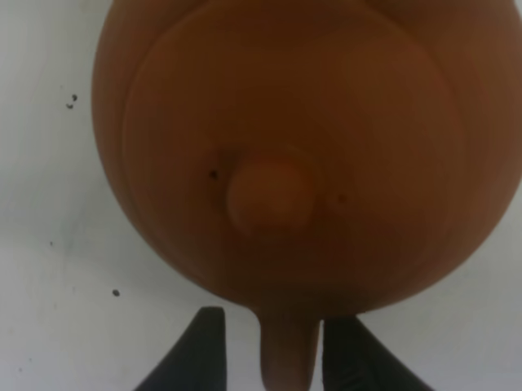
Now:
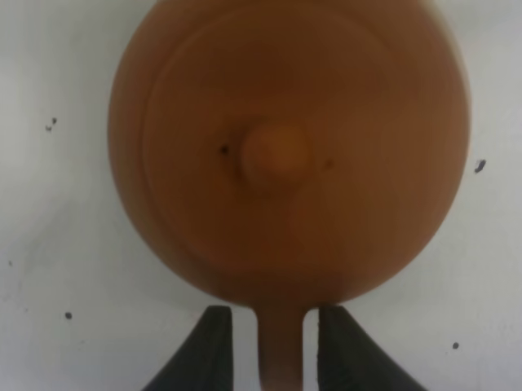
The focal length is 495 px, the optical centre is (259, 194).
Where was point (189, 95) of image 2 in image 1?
[219, 105]
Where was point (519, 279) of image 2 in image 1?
out of view
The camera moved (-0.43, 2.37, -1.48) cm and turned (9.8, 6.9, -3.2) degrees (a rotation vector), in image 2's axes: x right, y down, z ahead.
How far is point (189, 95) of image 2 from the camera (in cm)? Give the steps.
Same point in image 1: (219, 105)
Lens distortion: small
With the camera's turn undone = (219, 105) rotated by (-9.8, -6.9, 3.2) degrees = (162, 186)
Disparity in y = 186 - 95 = 91 px
Pixels from centre = 186 - 194 = -8 px
Depth = (focal length * move down - pixels from centre * move ahead) / disparity = (495 * 2.37 - (-8) * (-1.48)) / 91 = (1173.15 - 11.84) / 91 = 1161.31 / 91 = 12.8 cm
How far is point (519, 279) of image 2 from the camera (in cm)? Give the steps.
Same point in image 1: out of view, so can't triangulate
Depth by eye ≈ 15.3 cm
